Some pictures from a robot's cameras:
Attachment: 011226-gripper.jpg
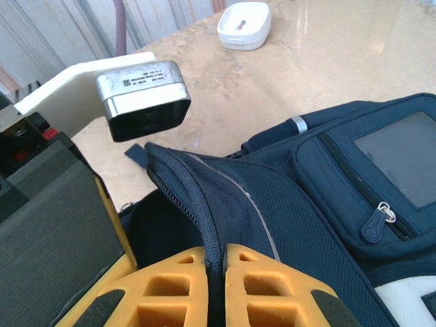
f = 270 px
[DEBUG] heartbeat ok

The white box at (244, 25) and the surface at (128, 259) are 517 mm apart.
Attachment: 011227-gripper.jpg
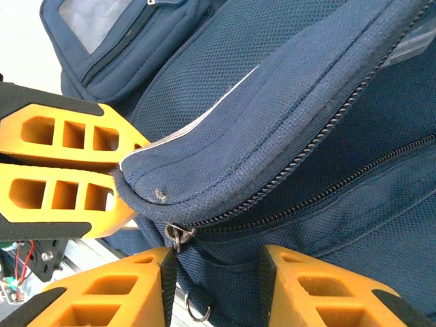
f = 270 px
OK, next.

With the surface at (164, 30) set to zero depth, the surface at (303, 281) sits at -93 mm.
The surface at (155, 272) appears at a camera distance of 72 mm.
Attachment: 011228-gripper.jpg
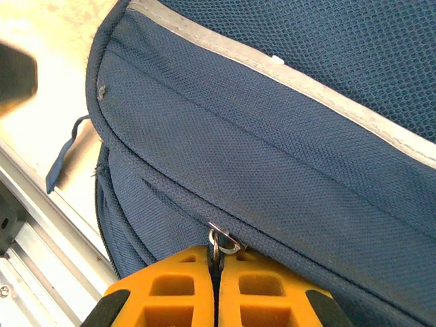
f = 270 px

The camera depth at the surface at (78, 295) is 227 mm.
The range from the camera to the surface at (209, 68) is 98 mm.
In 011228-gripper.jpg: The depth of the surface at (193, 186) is 77 mm.
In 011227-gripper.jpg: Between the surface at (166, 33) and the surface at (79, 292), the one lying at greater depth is the surface at (166, 33).
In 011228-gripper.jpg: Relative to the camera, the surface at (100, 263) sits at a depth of 225 mm.
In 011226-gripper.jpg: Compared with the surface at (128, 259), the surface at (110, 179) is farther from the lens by 308 mm.
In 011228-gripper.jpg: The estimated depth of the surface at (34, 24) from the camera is 286 mm.
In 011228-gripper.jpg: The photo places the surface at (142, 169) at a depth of 82 mm.
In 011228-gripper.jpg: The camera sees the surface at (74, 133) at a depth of 246 mm.
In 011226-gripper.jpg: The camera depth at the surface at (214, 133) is 403 mm.
